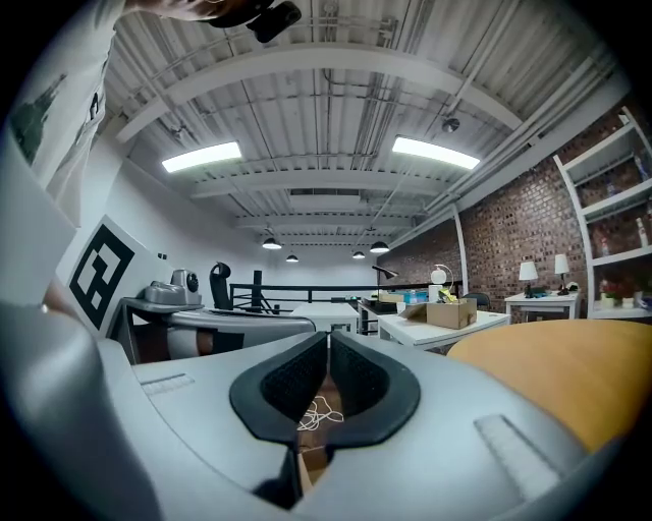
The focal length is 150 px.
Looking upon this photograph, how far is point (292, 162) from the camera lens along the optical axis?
89.65 inches

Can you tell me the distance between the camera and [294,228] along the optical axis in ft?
16.176

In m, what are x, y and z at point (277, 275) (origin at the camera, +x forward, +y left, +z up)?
(5.175, 1.775, -0.678)

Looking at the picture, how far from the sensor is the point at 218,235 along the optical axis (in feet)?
11.309

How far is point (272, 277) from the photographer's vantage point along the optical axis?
5.160 metres

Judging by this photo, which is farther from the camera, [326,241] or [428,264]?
[326,241]

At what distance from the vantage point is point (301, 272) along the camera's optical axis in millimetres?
5275

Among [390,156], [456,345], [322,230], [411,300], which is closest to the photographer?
[456,345]

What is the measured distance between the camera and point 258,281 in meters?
3.418

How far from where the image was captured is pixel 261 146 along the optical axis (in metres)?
1.863

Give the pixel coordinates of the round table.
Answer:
(571, 366)

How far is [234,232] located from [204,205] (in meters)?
1.334

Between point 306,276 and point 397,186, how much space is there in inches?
157.47

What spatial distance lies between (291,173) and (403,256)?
4.331 m

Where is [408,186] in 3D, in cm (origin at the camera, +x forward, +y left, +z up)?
(248.2, -146.7, 127.7)

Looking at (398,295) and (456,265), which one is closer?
(398,295)

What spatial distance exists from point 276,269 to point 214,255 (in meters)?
2.208

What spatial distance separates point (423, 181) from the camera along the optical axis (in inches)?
97.94
